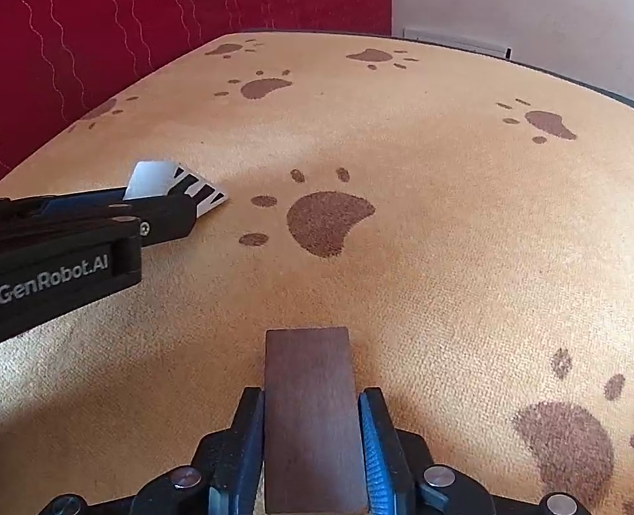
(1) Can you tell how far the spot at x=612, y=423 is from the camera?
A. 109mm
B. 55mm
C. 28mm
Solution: A.
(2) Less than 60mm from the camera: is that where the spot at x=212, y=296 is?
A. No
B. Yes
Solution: A.
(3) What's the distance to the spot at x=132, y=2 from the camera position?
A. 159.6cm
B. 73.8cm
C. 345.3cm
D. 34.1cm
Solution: D.
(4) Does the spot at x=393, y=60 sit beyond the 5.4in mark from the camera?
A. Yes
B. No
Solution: A.
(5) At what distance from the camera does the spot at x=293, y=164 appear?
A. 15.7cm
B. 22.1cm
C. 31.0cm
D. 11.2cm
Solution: B.
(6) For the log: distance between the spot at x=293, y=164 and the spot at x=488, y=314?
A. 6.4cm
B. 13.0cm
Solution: B.
